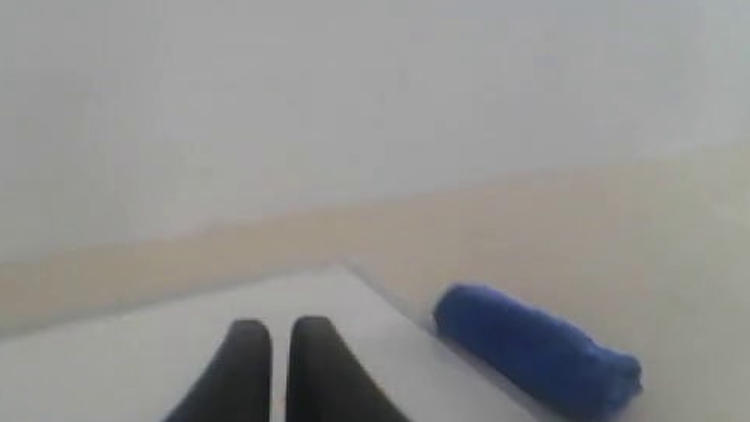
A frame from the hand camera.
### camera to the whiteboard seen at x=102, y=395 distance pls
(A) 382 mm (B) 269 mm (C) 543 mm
(C) 543 mm

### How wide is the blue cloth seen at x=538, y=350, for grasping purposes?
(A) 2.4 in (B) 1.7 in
(A) 2.4 in

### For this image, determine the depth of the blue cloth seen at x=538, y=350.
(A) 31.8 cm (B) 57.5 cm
(B) 57.5 cm

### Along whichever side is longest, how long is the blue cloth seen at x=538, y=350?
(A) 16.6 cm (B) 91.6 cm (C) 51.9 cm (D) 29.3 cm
(A) 16.6 cm

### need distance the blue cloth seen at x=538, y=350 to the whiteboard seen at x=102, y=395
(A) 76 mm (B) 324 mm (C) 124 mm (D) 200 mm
(B) 324 mm

